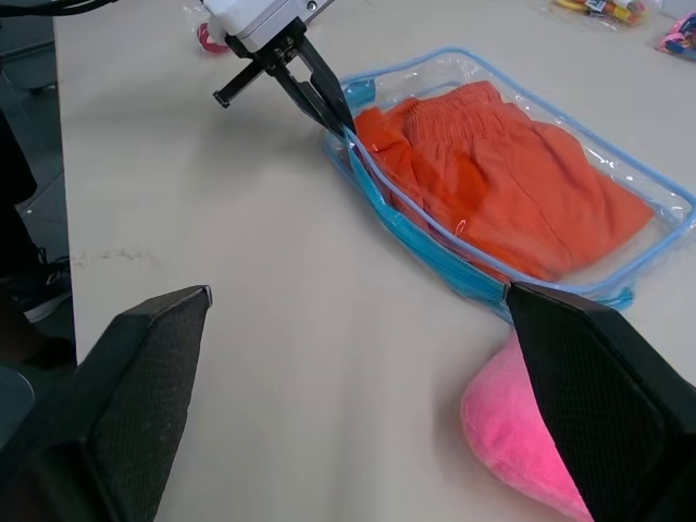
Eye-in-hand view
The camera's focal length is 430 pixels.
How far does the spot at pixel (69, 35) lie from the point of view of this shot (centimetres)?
Depth: 46.1 cm.
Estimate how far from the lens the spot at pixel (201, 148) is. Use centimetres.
34.2 cm or so.
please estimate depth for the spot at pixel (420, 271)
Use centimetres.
That's 28.0 cm.
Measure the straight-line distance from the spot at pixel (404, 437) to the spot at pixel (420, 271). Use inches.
The distance is about 4.3 in.
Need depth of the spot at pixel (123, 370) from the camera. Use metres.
The depth is 0.061 m.
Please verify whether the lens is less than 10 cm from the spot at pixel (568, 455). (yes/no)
yes
